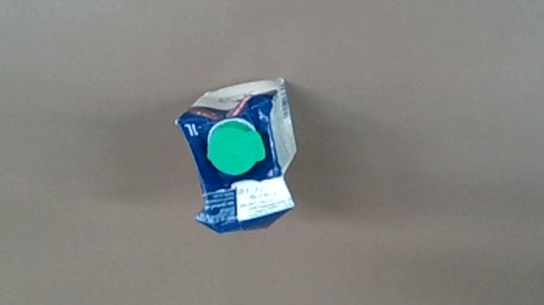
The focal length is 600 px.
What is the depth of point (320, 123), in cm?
55.8
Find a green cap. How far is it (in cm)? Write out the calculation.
Position in the image: (237, 149)
Edges: (218, 125), (249, 169)
Size in the image = sqrt((249 - 218)^2 + (169 - 125)^2) = 54 px
Physical size ≈ 3.3 cm
Depth = focal length * physical size / size in the image = 600 * 3.3 / 54 = 36.7 cm
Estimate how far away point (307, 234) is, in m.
0.57
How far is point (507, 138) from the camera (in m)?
0.55
